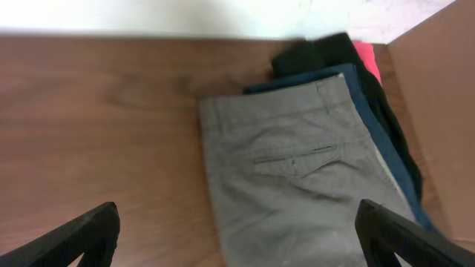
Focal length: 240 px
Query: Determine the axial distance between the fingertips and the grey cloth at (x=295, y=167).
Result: 20.6 centimetres
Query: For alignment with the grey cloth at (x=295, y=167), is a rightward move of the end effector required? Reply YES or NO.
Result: YES
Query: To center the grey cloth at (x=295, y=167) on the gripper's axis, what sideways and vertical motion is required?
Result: right by 8.1 centimetres, down by 10.8 centimetres
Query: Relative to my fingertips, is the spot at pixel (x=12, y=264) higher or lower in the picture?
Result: lower
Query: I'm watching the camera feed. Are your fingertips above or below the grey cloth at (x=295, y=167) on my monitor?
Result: below
